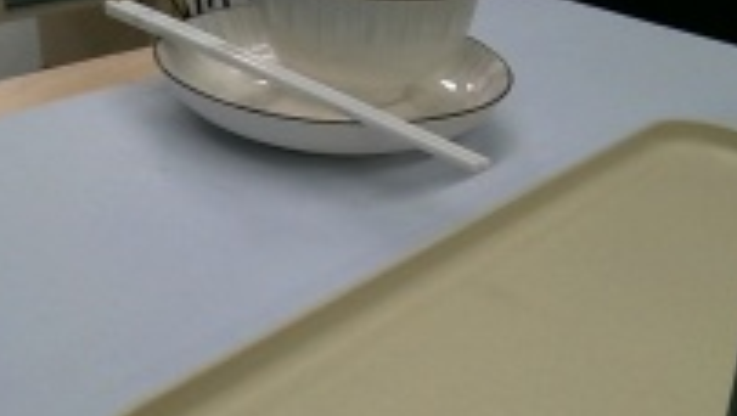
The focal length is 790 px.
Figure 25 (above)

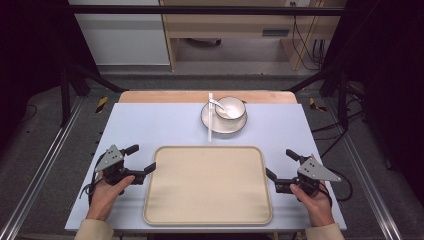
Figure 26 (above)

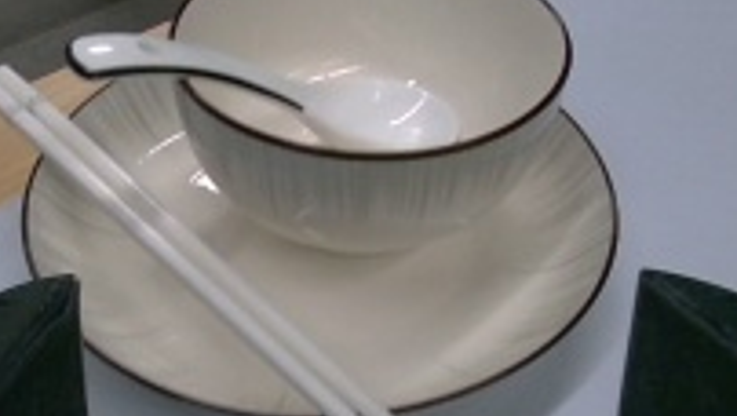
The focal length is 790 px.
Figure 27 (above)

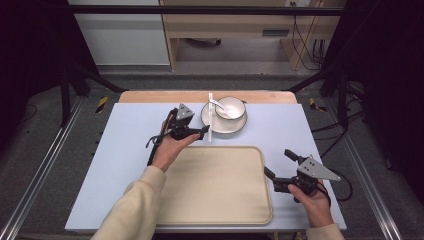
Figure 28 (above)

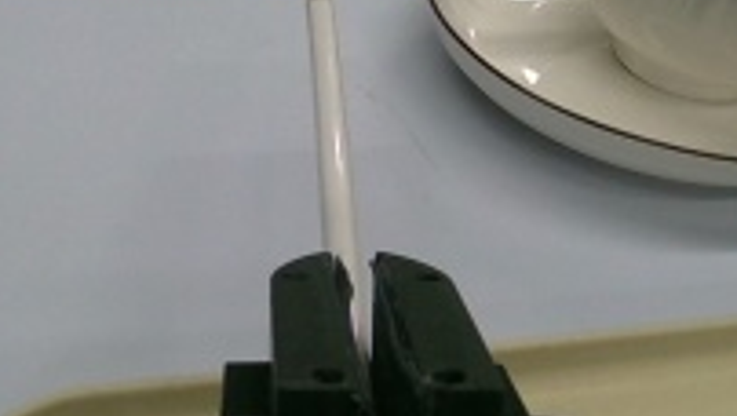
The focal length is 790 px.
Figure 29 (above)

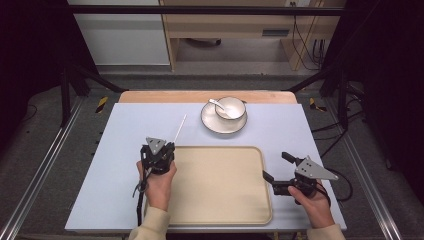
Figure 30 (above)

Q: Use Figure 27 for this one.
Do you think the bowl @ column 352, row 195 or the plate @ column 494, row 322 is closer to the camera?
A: bowl
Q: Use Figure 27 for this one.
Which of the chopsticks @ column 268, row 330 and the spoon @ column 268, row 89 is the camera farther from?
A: spoon
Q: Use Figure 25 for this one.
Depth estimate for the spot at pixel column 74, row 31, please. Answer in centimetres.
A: 201.8
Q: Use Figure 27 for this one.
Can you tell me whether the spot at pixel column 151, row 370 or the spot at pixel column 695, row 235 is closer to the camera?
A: spot at pixel column 151, row 370
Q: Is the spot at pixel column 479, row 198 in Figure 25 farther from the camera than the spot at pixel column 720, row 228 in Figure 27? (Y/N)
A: Y
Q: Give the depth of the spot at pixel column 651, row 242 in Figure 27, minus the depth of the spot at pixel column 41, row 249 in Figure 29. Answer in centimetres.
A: 6.1
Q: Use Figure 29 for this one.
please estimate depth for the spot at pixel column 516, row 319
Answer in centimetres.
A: 22.7
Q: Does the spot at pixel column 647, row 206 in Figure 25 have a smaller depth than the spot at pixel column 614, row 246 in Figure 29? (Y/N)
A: N
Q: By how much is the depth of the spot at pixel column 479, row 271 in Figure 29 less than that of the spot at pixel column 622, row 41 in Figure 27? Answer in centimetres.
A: 13.3
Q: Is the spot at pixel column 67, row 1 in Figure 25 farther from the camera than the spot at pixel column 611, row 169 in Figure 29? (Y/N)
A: Y
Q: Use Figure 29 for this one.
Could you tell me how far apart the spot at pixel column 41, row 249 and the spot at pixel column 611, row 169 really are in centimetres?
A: 19.2
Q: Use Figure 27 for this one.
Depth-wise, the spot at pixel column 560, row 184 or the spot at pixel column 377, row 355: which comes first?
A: spot at pixel column 377, row 355
